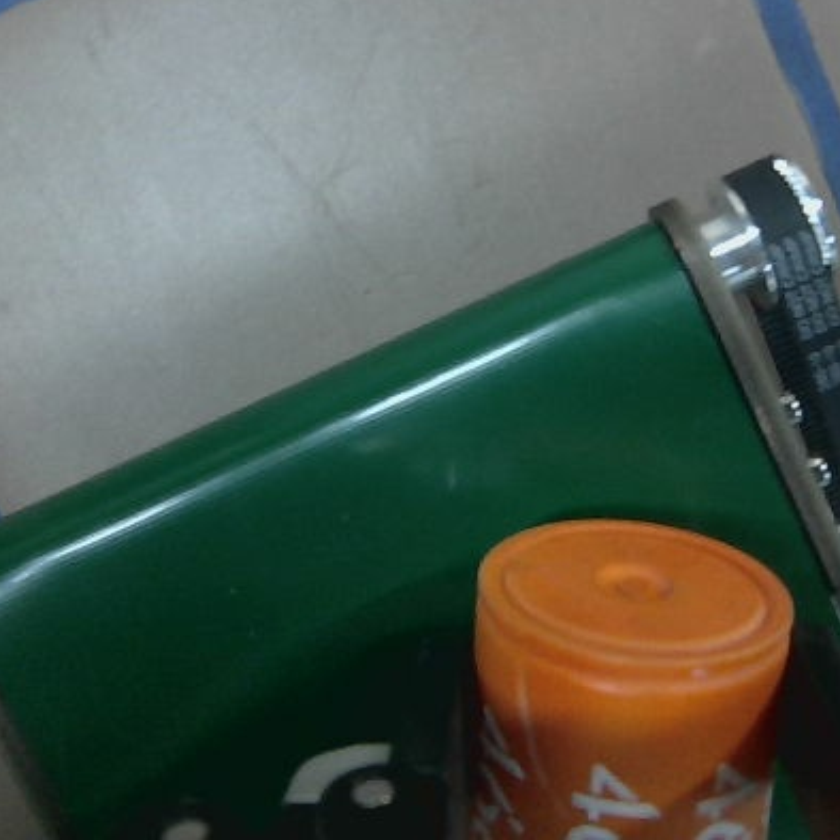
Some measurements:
Give the vertical distance between the gripper's pointing direction and the orange cylinder in the hand-mounted camera view. Measure in centimeters. No need to be exact. Answer in JSON. Count up as positive.
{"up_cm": 2}
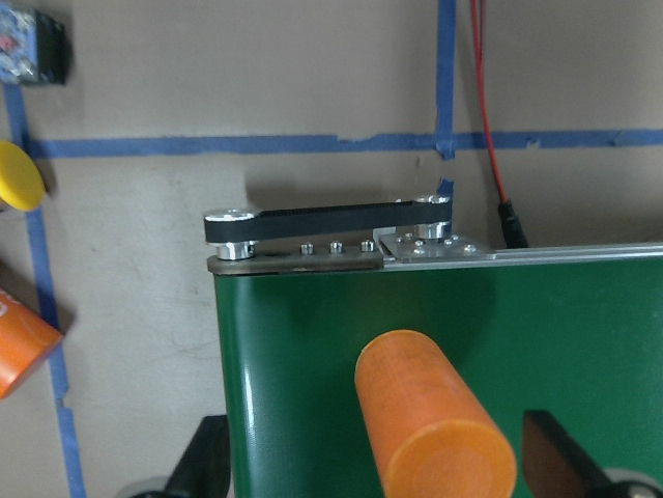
Give the vertical distance between the gripper's pointing direction and the orange cylinder at 438,446 in the hand-mounted camera view. Measure in centimeters. No need to be exact. Answer in JSON. Positive means up.
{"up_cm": -1}
